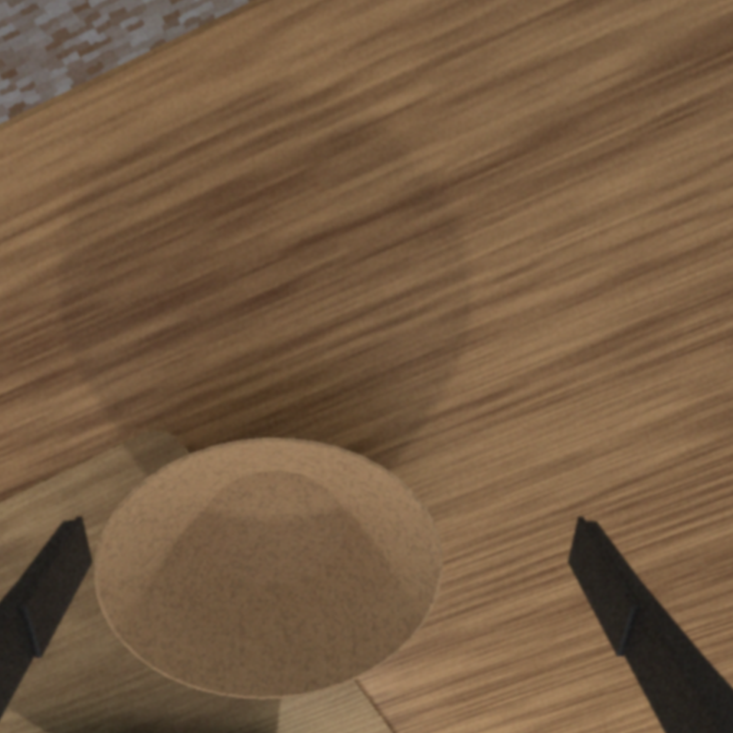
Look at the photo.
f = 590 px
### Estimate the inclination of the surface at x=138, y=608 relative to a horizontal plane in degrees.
46°

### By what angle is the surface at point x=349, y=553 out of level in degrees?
39°

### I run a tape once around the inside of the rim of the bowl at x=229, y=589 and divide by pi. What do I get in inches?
5 inches

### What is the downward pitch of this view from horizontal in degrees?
65°

